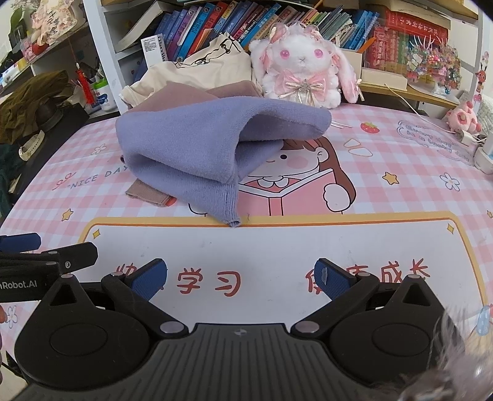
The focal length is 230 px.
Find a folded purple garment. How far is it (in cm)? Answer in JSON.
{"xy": [197, 148], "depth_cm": 23.2}
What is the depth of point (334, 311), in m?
0.062
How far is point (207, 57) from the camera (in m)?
0.443
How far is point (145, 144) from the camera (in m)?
0.246
